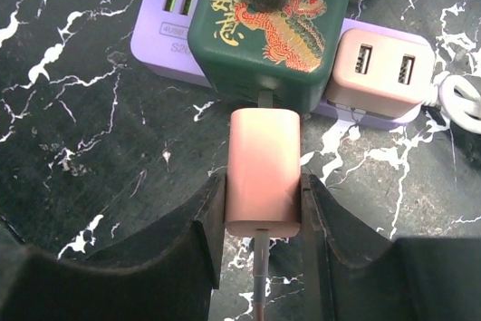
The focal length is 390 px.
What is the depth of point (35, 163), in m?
0.238
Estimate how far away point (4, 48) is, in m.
0.244
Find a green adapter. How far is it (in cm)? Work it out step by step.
Location: (260, 51)
Edges: (197, 2), (338, 36)
Span in pixels = sqrt((338 - 197)^2 + (36 - 2)^2) = 145 px
Real span: about 5.5 cm
Distance = focal length * real span / span in pixels = 390 * 5.5 / 145 = 14.8 cm
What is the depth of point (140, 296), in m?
0.048
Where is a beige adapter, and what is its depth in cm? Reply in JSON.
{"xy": [380, 79], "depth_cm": 15.9}
